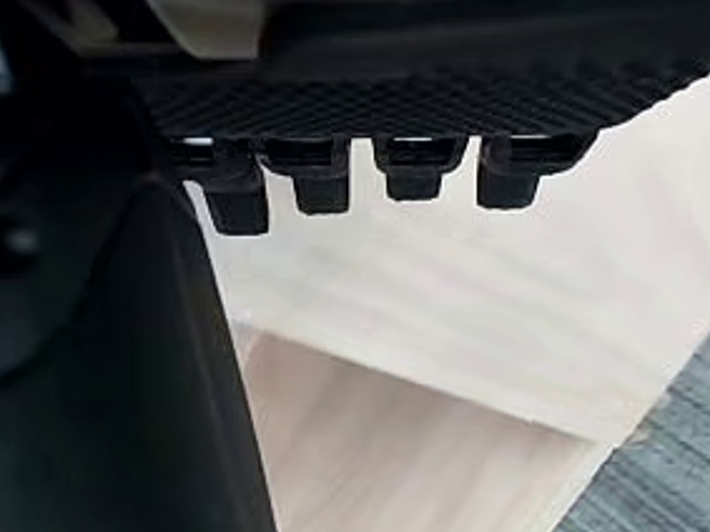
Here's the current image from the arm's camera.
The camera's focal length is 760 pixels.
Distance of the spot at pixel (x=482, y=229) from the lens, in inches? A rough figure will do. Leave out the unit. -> 13
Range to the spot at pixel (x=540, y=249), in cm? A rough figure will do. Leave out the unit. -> 38
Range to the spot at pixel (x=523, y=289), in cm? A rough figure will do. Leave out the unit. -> 38
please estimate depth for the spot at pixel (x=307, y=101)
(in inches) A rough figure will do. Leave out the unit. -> 3
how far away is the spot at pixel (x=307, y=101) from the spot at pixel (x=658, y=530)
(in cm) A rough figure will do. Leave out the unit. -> 61
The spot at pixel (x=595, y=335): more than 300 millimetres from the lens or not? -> yes
